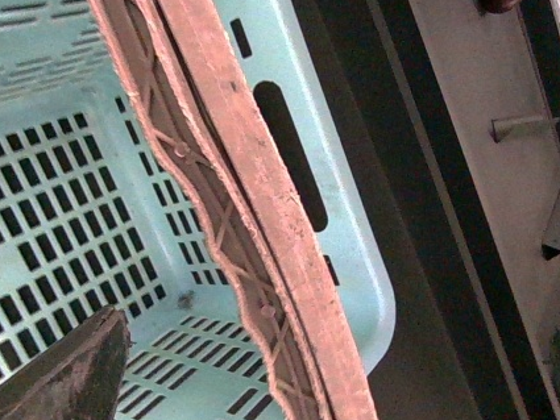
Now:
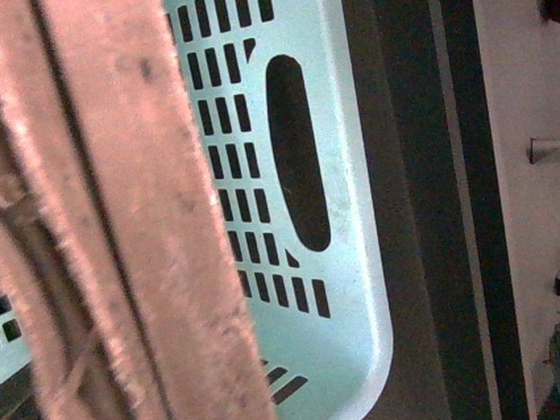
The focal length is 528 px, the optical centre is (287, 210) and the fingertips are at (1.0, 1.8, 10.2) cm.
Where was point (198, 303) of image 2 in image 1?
[273, 187]
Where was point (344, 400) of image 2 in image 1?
[364, 344]
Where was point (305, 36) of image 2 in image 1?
[278, 62]
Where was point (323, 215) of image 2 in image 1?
[319, 201]
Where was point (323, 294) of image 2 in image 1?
[331, 265]
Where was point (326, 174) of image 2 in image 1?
[314, 167]
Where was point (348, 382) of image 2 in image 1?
[365, 330]
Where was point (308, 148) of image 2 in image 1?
[298, 150]
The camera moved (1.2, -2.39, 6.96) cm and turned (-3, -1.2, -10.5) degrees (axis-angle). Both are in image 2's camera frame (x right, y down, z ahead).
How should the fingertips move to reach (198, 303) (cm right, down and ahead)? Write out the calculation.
Same point in image 1: (273, 187)
Lens distortion: small
With the camera's turn undone = (273, 187) rotated by (3, 1.2, 10.5) degrees = (291, 158)
Disparity in y = 158 - 303 = -145 px
Pixels from centre = 158 - 210 = -52 px
Depth = (focal length · move down - pixels from centre · move ahead) / disparity = (528 · (-2.39) - (-52) · 6.96) / (-145) = (-1261.92 - (-361.92)) / (-145) = -900 / (-145) = 6.2 cm
Right of the camera = (x - centre x) · depth / focal length = (198 - 287) · 6.2 / 528 = -1.0 cm
Down from the camera = (y - centre y) · depth / focal length = (303 - 210) · 6.2 / 528 = 1.1 cm
From the fingertips = (right, down, depth) - fingertips = (-1.0, 1.1, 6.2) - (1.0, 1.8, 10.2) = (-2.0, -0.7, -4.0) cm
If I closed now, would that point be between the fingertips? no
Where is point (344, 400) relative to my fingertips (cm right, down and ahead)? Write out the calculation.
Same point in image 1: (364, 344)
Lens distortion: small
With the camera's turn undone = (364, 344) rotated by (3, 1.2, 10.5) degrees = (351, 328)
Disparity in y = 328 - 400 = -72 px
Pixels from centre = 328 - 210 = 118 px
Depth = (focal length · move down - pixels from centre · move ahead) / disparity = (528 · (-2.39) - 118 · 6.96) / (-72) = (-1261.92 - 821.28) / (-72) = -2083.2 / (-72) = 28.9 cm
Right of the camera = (x - centre x) · depth / focal length = (344 - 287) · 28.9 / 528 = 3.1 cm
Down from the camera = (y - centre y) · depth / focal length = (400 - 210) · 28.9 / 528 = 10.4 cm
From the fingertips = (right, down, depth) - fingertips = (3.1, 10.4, 28.9) - (1.0, 1.8, 10.2) = (2.1, 8.6, 18.7) cm
If I closed now, would that point be between the fingertips? no
